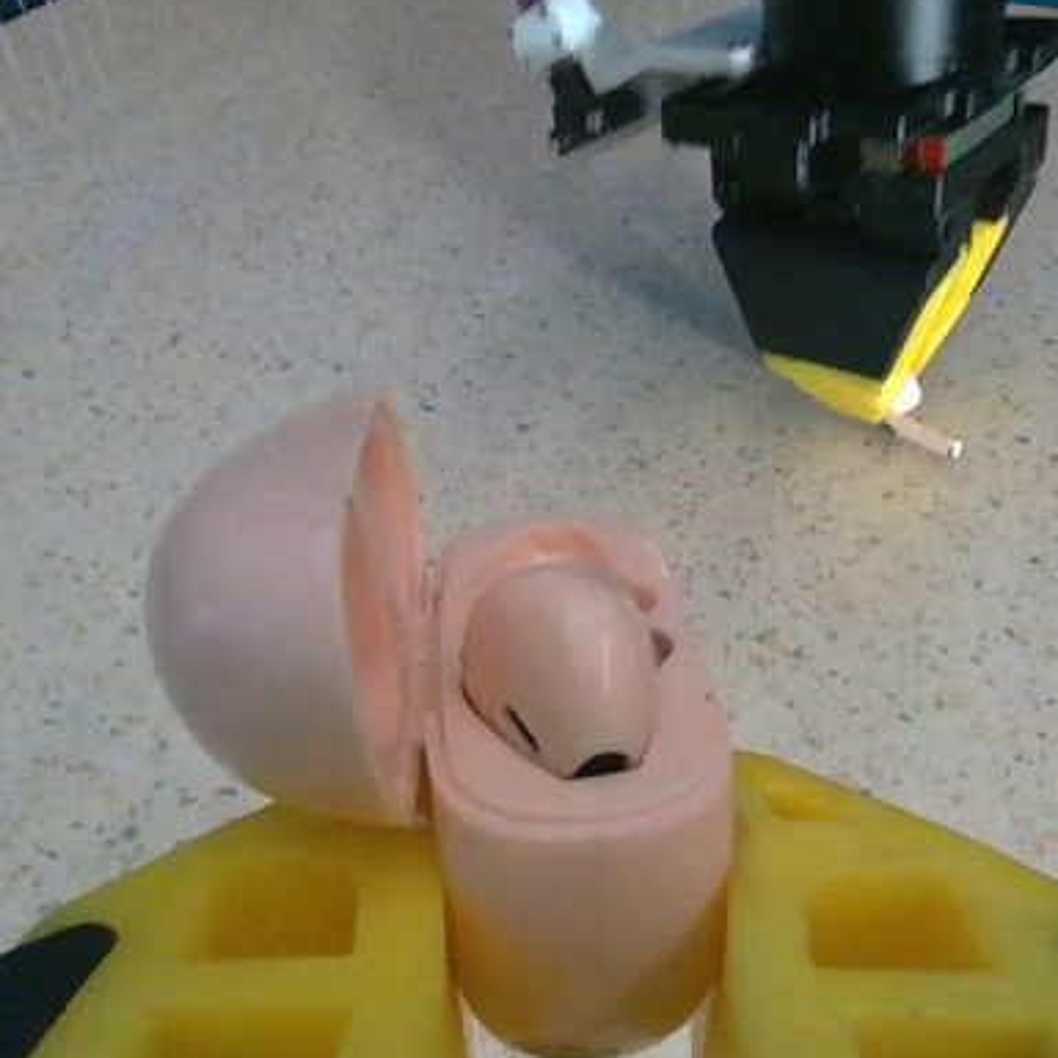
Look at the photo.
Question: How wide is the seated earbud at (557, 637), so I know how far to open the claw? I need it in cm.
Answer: It measures about 1.2 centimetres.

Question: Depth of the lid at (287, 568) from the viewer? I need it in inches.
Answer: 2.5 inches or so.

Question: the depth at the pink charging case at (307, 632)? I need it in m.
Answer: Close to 0.061 metres.

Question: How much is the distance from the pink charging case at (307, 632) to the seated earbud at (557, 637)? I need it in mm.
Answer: 16 millimetres

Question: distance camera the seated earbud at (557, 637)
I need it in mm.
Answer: 68 millimetres or so.

